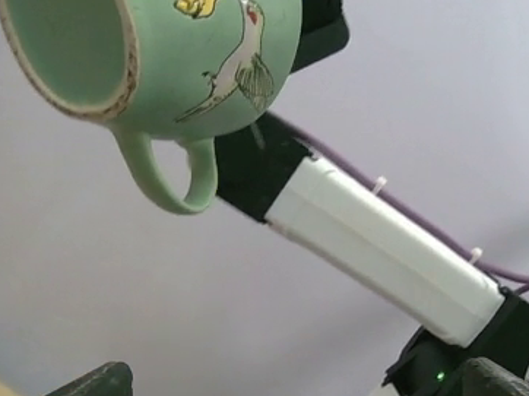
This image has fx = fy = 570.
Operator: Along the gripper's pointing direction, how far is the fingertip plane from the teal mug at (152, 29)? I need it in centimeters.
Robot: 6
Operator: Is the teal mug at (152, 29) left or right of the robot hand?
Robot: left
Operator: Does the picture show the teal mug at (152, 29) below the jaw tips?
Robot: no
